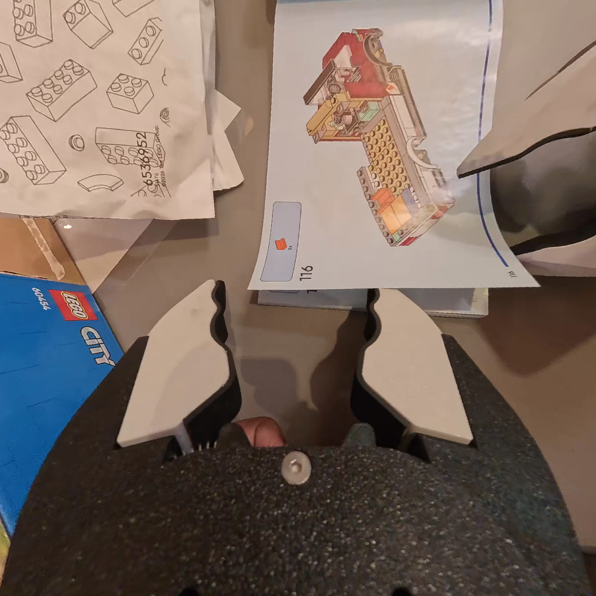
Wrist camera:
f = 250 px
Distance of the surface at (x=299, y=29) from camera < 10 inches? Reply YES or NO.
YES
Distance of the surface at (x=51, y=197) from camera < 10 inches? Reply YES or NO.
YES
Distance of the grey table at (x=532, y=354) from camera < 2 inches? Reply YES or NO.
NO
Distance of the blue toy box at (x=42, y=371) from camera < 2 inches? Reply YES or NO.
NO
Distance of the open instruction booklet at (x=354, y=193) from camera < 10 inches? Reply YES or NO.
YES
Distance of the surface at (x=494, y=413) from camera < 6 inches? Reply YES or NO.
YES
